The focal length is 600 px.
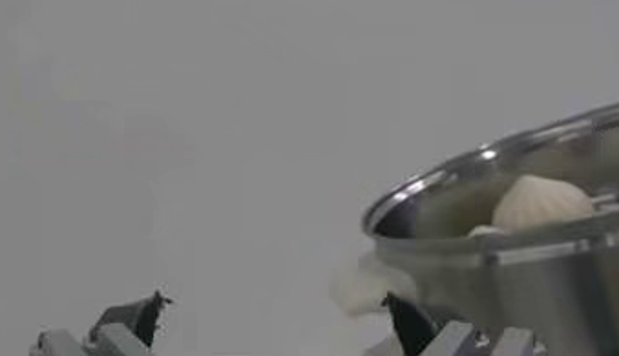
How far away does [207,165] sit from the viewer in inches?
26.22

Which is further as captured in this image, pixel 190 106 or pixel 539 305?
pixel 190 106

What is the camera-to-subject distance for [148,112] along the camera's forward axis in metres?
0.64

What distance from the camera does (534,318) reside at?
316mm

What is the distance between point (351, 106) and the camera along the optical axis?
70.6 centimetres

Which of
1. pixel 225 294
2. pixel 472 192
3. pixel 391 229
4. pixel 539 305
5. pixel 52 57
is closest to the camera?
pixel 539 305

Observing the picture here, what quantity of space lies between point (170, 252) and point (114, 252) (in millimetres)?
62

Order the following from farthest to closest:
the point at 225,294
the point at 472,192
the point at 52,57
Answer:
the point at 225,294, the point at 52,57, the point at 472,192

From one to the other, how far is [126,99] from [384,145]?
300 millimetres

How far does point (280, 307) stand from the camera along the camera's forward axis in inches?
27.54

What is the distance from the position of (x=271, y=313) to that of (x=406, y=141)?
0.26 m

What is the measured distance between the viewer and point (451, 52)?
0.73 meters

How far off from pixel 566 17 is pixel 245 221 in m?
0.46

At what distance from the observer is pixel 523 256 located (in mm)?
311

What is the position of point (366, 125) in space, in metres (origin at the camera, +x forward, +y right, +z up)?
(0.712, 0.064, 0.062)

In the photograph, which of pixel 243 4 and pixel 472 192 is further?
pixel 243 4

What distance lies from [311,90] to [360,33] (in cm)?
8.8

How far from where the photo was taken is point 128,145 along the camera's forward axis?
0.64 meters

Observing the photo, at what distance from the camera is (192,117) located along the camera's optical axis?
0.66 m

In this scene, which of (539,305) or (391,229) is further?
(391,229)

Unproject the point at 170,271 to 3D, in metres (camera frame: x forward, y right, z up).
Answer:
(0.662, -0.156, -0.104)

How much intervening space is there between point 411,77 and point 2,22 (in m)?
0.46

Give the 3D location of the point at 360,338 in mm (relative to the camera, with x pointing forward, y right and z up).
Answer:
(723, 58, -189)
